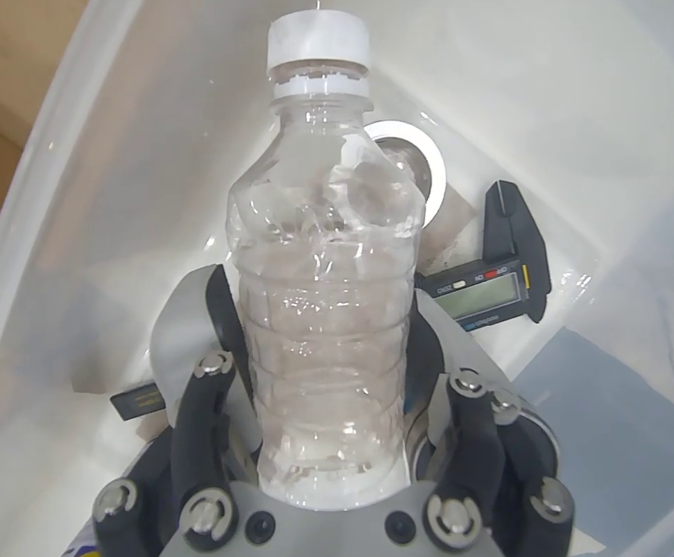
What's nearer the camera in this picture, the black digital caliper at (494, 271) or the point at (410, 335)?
the point at (410, 335)
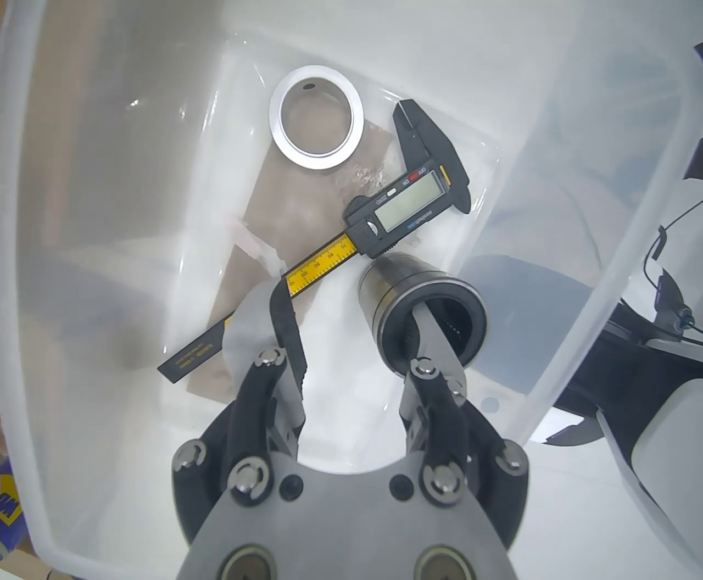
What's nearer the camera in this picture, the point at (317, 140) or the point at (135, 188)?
the point at (135, 188)
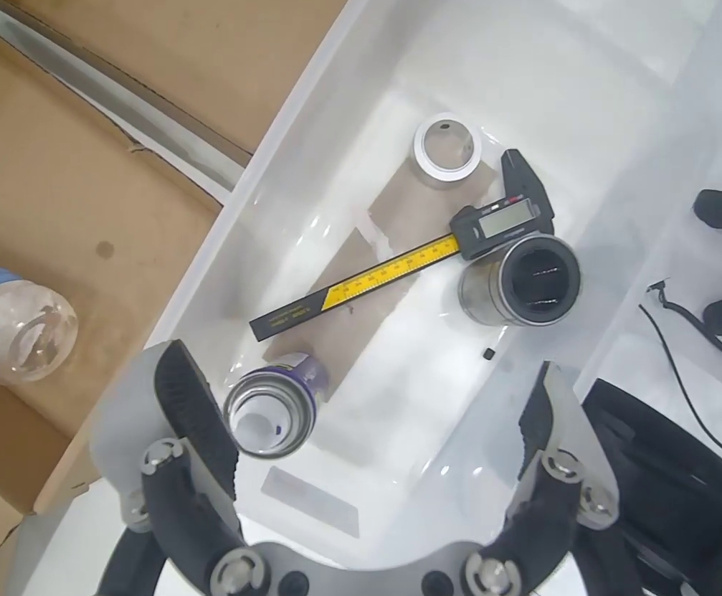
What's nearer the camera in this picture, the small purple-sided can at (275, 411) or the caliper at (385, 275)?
the small purple-sided can
